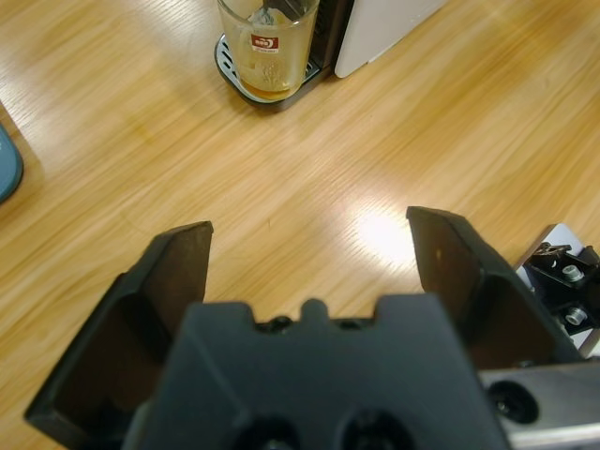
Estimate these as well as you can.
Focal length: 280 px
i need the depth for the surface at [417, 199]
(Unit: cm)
29.4 centimeters

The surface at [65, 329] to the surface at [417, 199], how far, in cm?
35.4 centimeters

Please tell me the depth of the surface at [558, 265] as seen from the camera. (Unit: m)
0.277 meters

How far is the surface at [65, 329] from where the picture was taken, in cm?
24.0 centimeters

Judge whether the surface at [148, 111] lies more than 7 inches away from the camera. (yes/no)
yes

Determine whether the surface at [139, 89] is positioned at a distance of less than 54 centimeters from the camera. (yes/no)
yes

